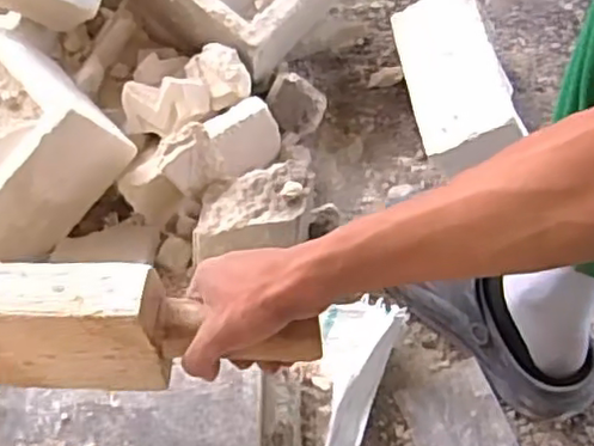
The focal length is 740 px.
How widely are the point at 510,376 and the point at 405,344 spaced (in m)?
0.121

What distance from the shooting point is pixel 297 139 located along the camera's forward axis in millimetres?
853

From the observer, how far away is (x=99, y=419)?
0.634 m

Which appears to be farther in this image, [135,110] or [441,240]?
[135,110]

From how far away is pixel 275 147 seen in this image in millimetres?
849

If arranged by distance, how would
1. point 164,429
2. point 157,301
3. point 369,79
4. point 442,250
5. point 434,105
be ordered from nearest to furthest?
point 442,250
point 157,301
point 164,429
point 434,105
point 369,79

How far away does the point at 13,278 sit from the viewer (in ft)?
1.687

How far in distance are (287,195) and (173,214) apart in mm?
152

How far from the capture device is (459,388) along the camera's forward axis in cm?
69.0

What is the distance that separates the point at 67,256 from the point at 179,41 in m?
0.304

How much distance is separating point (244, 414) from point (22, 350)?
18.6 cm

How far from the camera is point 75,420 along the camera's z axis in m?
0.634

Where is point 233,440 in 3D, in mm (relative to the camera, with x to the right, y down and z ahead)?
(-51, 177, 609)

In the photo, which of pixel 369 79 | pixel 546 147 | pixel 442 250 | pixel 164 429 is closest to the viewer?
pixel 546 147

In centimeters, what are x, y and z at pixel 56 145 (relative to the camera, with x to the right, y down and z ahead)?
(-22.2, -7.2, 71.0)

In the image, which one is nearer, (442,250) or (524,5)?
(442,250)

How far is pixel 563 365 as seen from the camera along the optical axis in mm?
633

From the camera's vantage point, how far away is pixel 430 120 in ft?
2.562

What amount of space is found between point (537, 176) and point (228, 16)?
498 mm

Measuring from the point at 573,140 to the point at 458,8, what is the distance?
0.457 m

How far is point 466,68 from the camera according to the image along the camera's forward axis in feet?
2.572

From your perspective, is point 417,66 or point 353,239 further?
point 417,66

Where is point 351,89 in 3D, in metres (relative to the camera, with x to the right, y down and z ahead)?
(0.069, -0.167, 0.921)
